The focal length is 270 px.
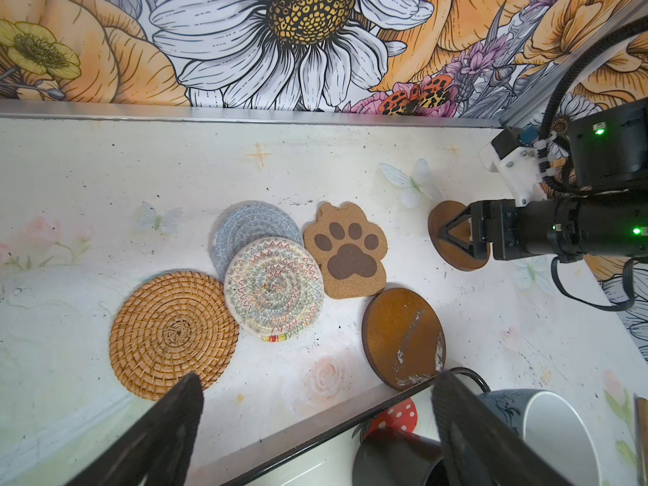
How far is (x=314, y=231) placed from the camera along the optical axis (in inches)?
13.59

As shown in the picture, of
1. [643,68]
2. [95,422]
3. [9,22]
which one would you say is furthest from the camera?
[643,68]

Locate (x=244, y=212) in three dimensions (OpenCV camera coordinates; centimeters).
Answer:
(-9.5, -3.5, 32.2)

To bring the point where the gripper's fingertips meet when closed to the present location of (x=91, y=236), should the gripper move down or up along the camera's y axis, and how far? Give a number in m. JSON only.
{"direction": "up", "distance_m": 0.054}

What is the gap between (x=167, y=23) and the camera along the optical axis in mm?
282

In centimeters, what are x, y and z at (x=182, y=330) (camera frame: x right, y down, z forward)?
(-13.2, 7.6, 25.5)

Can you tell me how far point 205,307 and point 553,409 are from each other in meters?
0.335

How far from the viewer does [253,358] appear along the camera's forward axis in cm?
27.3

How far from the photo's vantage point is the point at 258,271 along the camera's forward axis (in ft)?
0.963

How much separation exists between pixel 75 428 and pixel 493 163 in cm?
48.3

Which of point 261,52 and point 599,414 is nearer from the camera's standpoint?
point 261,52

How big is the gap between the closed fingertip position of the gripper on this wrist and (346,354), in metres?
0.225

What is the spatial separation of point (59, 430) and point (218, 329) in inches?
4.95

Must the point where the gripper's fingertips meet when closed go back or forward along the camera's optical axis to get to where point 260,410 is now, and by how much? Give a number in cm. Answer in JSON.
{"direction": "forward", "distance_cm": 16.4}

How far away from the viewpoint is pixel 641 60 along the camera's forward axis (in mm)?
479

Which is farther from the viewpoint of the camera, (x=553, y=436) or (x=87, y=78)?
(x=87, y=78)

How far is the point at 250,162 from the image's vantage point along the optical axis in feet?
1.171

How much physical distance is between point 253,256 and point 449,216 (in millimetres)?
309

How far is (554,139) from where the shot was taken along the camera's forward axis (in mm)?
297

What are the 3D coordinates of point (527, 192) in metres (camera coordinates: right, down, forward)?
(0.235, -0.055, 0.318)

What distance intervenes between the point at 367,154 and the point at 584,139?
26.0cm

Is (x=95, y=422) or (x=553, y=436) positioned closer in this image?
(x=95, y=422)

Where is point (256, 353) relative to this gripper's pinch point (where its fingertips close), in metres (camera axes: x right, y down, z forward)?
(-0.065, 0.055, 0.181)

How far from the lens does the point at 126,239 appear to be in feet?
0.891

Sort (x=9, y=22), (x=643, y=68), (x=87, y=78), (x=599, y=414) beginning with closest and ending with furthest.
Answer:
1. (x=9, y=22)
2. (x=87, y=78)
3. (x=599, y=414)
4. (x=643, y=68)

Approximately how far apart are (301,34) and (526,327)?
0.498 meters

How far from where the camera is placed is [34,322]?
224mm
